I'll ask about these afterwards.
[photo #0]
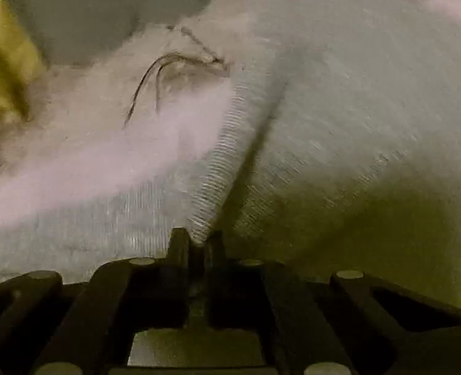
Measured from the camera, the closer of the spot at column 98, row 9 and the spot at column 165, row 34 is the spot at column 98, row 9.
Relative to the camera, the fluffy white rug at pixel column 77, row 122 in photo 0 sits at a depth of 35.6in.
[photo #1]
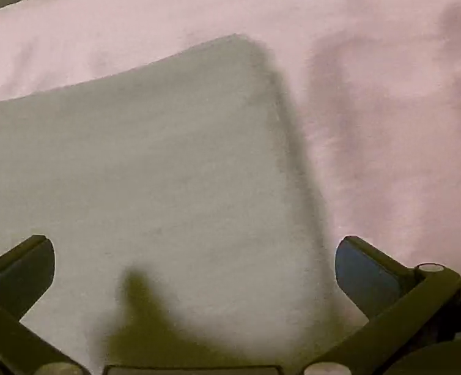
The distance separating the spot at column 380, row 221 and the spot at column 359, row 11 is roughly 6.3in.
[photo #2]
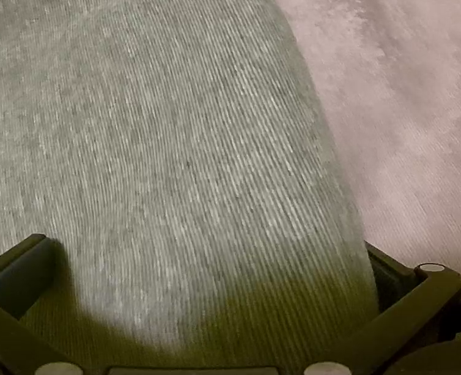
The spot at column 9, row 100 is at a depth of 6.9in.
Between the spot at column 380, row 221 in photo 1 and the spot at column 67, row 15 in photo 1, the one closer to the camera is the spot at column 380, row 221 in photo 1.
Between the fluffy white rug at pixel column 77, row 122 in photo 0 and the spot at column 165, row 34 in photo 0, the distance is 10.8in.
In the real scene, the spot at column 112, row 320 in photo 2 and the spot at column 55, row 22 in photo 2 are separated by 5.5in, point to point.
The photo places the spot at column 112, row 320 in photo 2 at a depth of 5.0in.
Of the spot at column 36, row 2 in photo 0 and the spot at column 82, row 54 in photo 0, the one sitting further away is the spot at column 82, row 54 in photo 0.
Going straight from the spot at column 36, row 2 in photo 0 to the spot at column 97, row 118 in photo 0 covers 10.6in.
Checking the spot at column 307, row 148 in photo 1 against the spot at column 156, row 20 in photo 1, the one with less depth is the spot at column 307, row 148 in photo 1.
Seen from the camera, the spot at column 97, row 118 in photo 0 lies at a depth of 35.5in.
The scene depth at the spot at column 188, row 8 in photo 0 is 36.1in.
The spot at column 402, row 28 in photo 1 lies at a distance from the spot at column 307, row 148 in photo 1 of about 4.4in.
